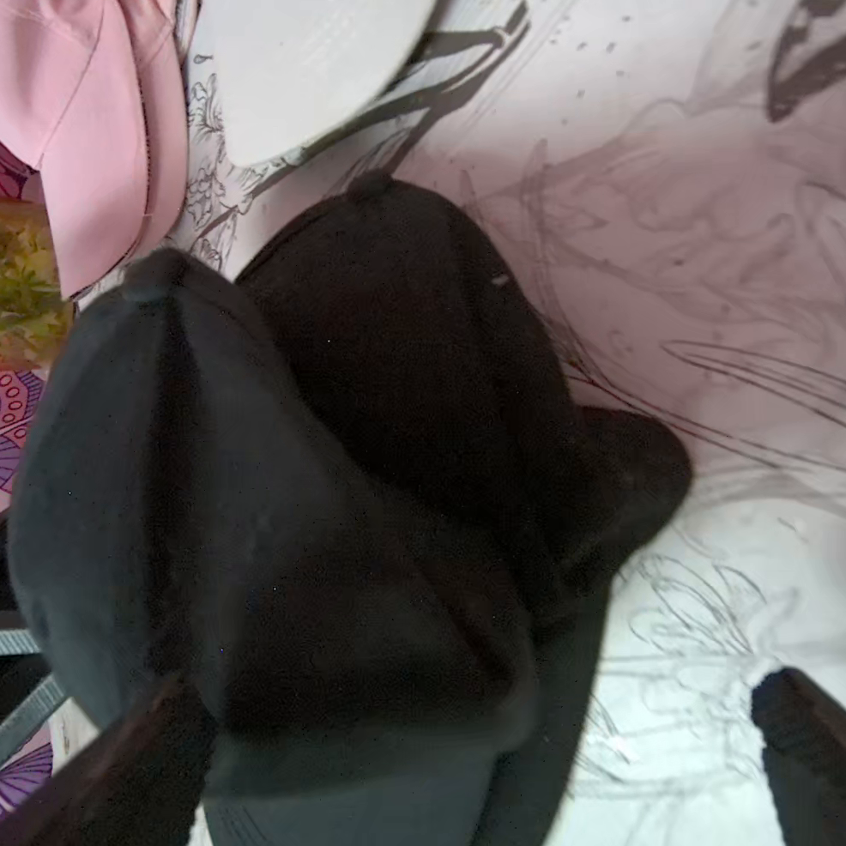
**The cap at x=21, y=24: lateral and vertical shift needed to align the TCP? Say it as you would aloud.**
left: twenty-three centimetres and up: eleven centimetres

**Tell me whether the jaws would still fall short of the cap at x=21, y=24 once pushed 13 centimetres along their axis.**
yes

